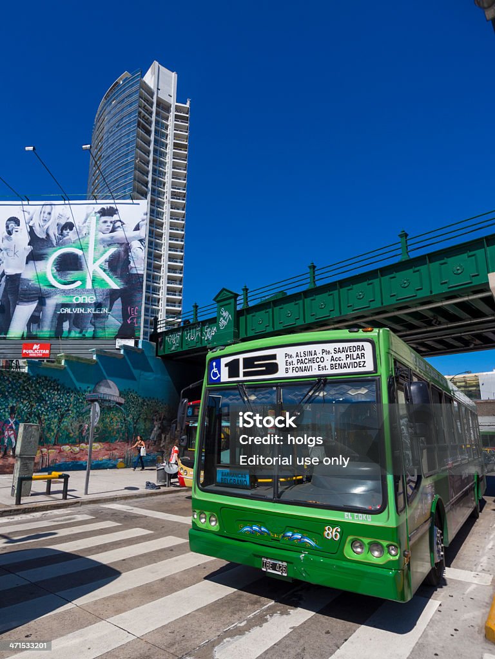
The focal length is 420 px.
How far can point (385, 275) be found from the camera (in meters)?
15.4

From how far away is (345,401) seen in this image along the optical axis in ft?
15.2

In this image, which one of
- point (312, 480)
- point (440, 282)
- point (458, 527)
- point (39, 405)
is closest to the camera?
point (312, 480)

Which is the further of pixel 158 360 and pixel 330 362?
pixel 158 360

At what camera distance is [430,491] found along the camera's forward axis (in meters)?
5.34

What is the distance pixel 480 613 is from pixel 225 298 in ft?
56.6

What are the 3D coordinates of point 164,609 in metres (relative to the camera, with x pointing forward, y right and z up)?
(4.66, -0.93, -3.14)

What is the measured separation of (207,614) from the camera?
4.53 m

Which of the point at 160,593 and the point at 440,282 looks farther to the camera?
the point at 440,282

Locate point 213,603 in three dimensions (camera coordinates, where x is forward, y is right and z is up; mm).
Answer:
(4809, -390, -3172)

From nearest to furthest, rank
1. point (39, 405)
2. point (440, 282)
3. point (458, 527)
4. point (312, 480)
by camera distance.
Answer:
point (312, 480)
point (458, 527)
point (440, 282)
point (39, 405)

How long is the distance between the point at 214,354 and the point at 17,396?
54.2 ft

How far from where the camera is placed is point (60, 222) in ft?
102

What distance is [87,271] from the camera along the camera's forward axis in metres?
30.2

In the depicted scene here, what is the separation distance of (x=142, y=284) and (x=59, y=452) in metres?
14.1

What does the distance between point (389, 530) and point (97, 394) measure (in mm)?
17370

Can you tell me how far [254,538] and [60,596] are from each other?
2470mm

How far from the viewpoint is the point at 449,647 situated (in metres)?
3.93

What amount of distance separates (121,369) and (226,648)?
822 inches

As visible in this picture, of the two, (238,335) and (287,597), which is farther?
(238,335)

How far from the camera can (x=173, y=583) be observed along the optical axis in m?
5.50

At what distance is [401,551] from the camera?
3.99 m

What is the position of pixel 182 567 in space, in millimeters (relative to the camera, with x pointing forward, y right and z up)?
(6184, -971, -3534)
